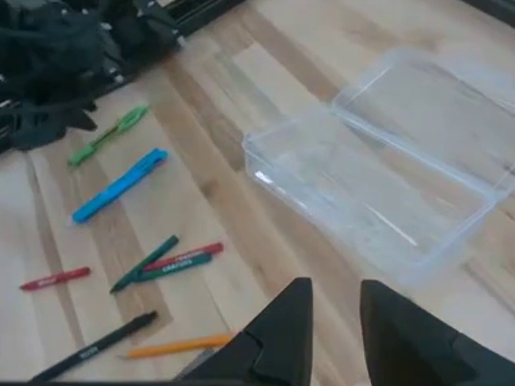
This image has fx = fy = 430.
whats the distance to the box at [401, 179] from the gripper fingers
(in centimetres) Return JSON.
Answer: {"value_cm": 33.4}
